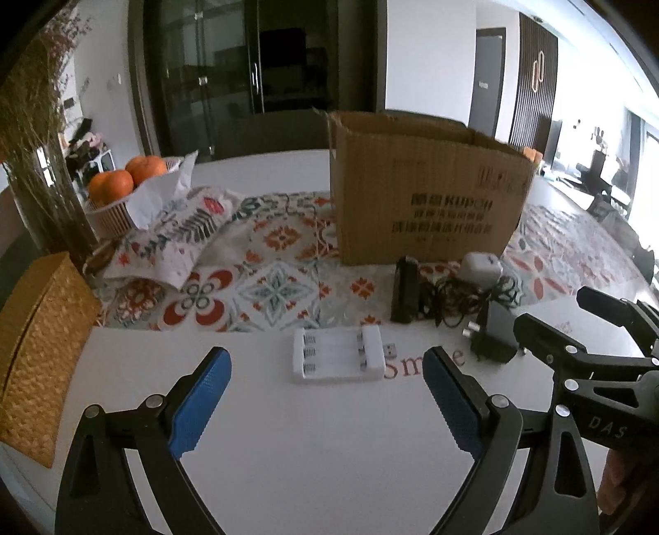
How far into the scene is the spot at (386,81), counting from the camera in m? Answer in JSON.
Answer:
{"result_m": 1.07}
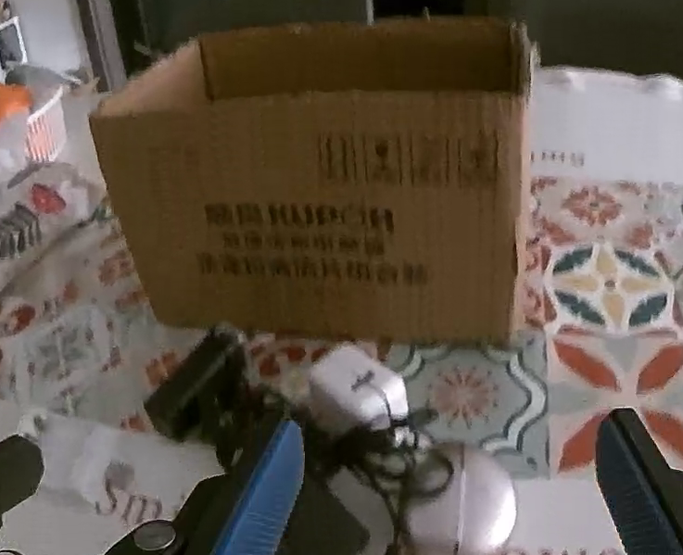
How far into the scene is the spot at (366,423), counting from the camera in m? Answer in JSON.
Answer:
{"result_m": 0.24}
